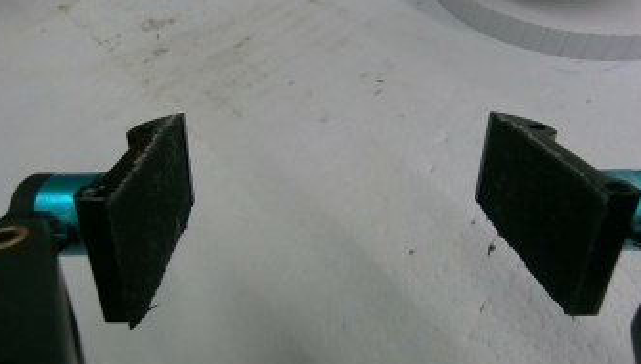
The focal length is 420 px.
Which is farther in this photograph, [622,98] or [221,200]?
[622,98]

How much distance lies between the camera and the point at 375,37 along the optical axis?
0.23m

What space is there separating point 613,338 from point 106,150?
208mm

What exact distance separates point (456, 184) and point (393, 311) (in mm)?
60

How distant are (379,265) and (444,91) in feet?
0.33

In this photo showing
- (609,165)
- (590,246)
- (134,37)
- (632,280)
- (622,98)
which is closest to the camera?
(590,246)

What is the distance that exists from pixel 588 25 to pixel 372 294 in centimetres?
18.3

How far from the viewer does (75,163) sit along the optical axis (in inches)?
7.20

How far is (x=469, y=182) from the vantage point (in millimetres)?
172

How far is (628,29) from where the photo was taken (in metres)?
0.21

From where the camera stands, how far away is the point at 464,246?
0.15m

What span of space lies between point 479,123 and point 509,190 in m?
0.10

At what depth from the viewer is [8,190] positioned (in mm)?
175

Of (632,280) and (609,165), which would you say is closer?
(632,280)

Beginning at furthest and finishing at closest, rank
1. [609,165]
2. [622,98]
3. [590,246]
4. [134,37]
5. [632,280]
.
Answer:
[134,37], [622,98], [609,165], [632,280], [590,246]

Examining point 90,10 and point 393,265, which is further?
point 90,10

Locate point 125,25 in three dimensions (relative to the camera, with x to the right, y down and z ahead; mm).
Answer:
(-123, -98, 251)

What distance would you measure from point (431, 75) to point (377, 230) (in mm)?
97

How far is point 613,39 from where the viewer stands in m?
0.21

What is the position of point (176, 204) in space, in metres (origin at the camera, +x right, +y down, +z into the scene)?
(-0.035, 0.005, 0.100)

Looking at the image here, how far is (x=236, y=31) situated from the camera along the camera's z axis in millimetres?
242

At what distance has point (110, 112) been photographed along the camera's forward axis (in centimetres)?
20.3

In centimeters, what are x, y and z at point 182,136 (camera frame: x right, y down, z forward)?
(-3.7, -1.2, 10.9)
